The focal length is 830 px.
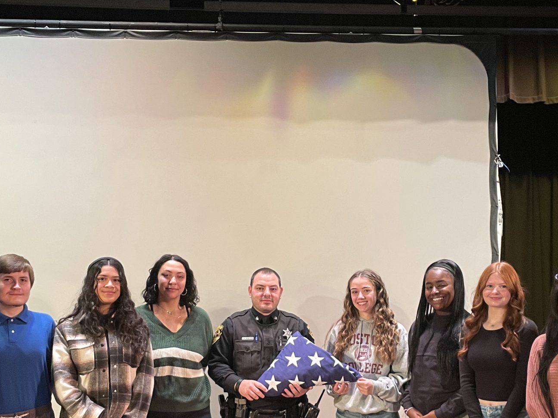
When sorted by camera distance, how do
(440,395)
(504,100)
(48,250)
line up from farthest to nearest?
1. (504,100)
2. (48,250)
3. (440,395)

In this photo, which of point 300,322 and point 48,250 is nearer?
point 300,322

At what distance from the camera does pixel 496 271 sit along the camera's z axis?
364cm

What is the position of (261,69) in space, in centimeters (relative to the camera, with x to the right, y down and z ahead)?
(-11, -90, 550)

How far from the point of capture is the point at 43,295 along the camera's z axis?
5.23m

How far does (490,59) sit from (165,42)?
2.10 metres

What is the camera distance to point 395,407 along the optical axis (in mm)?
3990

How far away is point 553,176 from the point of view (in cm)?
873

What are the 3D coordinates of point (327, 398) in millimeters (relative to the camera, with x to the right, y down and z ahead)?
(327, 1272, 5492)

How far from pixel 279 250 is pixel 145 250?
0.85m

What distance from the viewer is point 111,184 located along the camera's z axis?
5.33m

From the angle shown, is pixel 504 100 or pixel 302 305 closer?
pixel 302 305

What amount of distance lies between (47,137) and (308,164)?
1660mm

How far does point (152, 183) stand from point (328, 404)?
1850mm

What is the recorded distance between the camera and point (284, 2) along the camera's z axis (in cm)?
643

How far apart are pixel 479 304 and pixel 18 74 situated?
3257mm

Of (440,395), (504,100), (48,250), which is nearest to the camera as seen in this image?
(440,395)

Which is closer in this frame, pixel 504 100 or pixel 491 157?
pixel 491 157

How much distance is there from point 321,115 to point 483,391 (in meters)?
2.44

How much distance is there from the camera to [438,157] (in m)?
5.46

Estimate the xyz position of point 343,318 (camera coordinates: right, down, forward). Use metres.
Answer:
(0.33, 0.56, 4.21)

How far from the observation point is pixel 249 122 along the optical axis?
546cm

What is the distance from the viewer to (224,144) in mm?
5437
